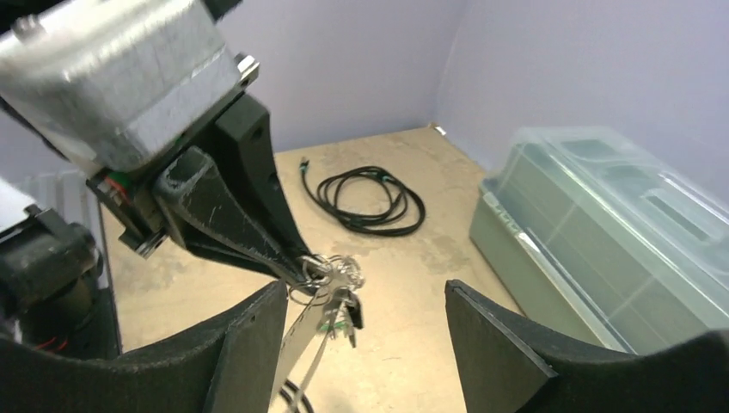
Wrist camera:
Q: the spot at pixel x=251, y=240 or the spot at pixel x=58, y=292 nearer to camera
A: spot at pixel x=251, y=240
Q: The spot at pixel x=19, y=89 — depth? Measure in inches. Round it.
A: 3
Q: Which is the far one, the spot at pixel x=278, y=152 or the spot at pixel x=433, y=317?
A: spot at pixel x=278, y=152
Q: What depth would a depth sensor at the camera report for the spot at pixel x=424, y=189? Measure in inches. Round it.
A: 29
